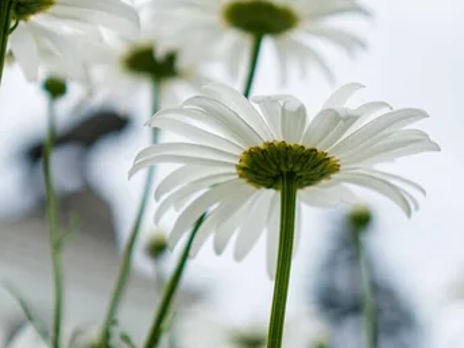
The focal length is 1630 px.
Please tell me how long the flower disc floret at x=285, y=163 is. In inches, please. No need to be exact.
=> 1 inch
Which is more close to camera, the daisy facing upward at x=258, y=14 or the thin green stalk at x=166, y=304?
=> the thin green stalk
how long is the daisy flower at x=274, y=154 actually, not in the image
In inches, please. No need to be exact.
=> 3 inches
